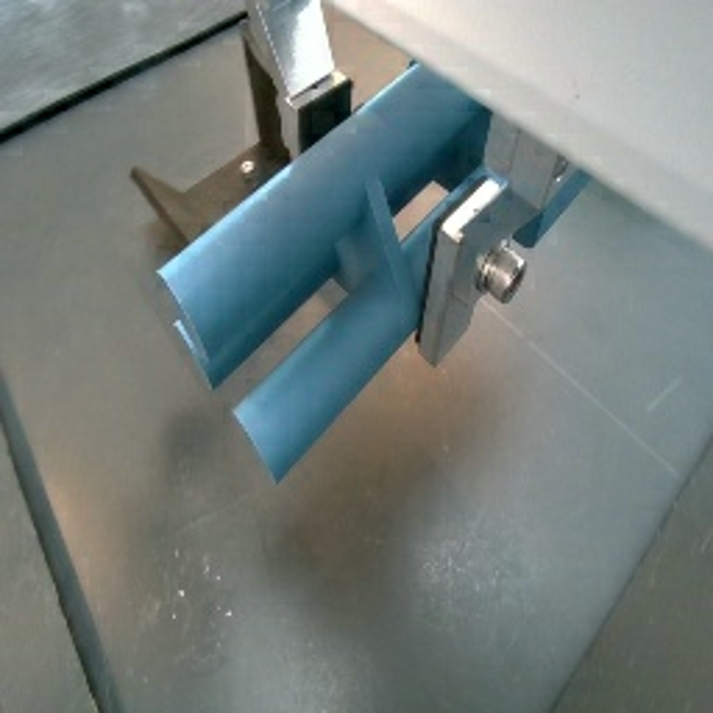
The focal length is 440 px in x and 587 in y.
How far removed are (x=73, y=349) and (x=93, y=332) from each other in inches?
0.53

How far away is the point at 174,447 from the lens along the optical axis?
23.5 centimetres

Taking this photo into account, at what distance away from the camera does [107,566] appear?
0.678 feet

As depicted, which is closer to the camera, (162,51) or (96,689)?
(96,689)

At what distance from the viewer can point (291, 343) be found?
264 millimetres

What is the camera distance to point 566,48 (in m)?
0.06

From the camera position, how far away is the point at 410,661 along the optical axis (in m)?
0.18

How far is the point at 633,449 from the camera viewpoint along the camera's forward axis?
22.3 cm

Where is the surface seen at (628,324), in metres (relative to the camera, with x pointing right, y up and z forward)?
(0.169, 0.016, 0.261)

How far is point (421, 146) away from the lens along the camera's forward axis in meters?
0.12

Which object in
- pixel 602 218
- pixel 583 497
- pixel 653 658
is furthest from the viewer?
pixel 602 218

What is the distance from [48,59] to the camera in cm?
38.9

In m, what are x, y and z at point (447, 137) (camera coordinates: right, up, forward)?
(0.030, 0.050, 0.130)

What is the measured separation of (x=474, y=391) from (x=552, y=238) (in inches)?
4.56

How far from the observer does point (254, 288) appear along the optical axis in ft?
0.33

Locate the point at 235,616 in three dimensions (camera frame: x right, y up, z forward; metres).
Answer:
(-0.050, -0.087, 0.194)

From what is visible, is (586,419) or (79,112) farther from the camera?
(79,112)

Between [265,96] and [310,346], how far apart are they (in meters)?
0.24

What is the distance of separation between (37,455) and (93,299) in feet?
0.28

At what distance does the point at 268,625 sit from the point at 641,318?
249 millimetres

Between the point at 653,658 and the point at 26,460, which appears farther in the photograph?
the point at 26,460

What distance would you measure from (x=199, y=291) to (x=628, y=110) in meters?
0.08

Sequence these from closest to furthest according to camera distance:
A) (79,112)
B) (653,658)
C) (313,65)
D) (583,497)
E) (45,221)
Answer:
(313,65), (653,658), (583,497), (45,221), (79,112)
